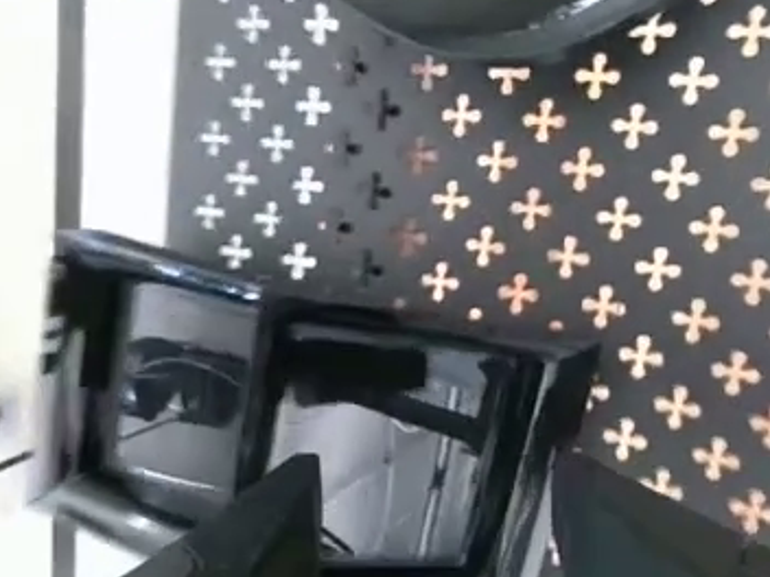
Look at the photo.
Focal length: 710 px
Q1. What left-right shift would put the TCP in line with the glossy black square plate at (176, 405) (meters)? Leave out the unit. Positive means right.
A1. -0.052

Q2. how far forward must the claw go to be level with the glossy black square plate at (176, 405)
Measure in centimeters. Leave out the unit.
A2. 3.8

